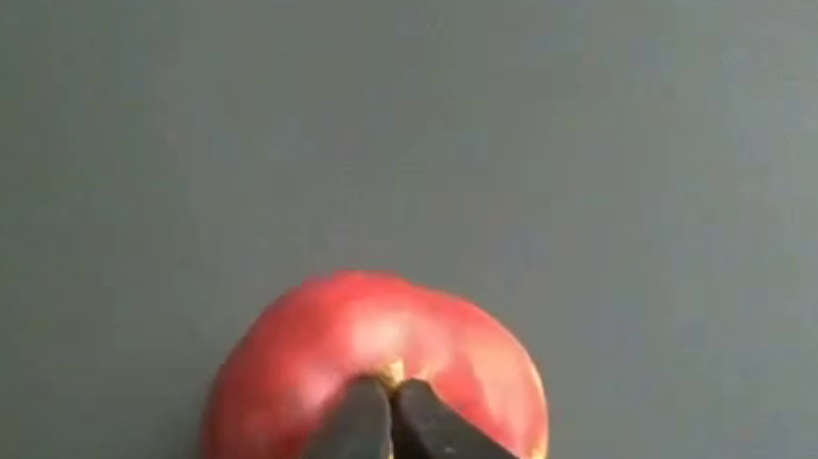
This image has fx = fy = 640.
Shift needed to aim at the red apple, excluding any forward motion? Give it in metres.
=> Left by 0.007 m, up by 0.010 m
Forward distance along the tool axis, fingertips to the red apple? Give it in metres.
=> Around 0.012 m
